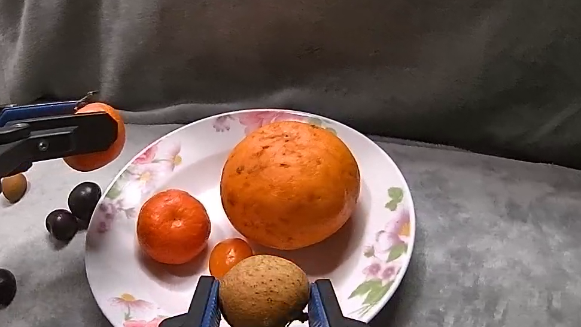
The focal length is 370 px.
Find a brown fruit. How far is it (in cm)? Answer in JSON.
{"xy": [265, 296], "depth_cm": 10.7}
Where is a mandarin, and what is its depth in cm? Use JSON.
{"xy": [172, 226], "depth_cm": 18.8}
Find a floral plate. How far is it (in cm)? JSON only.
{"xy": [390, 236], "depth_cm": 17.4}
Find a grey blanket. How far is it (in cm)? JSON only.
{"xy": [528, 296], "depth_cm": 15.7}
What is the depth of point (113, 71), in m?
0.31
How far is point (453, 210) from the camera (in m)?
0.21
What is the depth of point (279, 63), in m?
0.26
